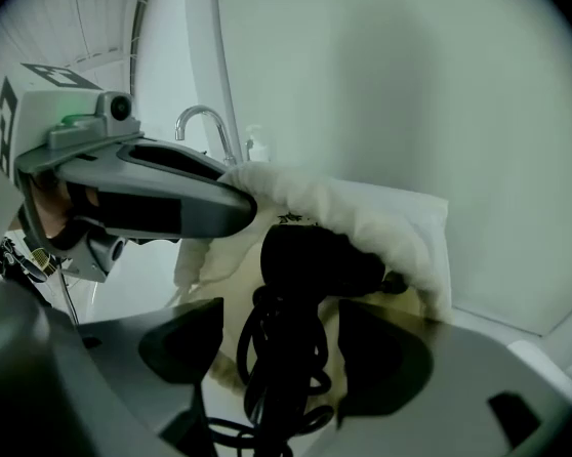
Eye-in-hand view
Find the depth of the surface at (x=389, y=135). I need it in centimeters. Looks like 31.7cm.
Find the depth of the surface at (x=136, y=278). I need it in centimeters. Looks like 38.4cm.
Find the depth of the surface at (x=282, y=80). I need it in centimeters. Looks like 39.9cm.
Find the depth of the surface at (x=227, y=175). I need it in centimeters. Looks like 8.1cm.
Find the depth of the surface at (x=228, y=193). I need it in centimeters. Looks like 7.6cm.
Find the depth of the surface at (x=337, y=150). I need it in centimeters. Looks like 42.8cm.
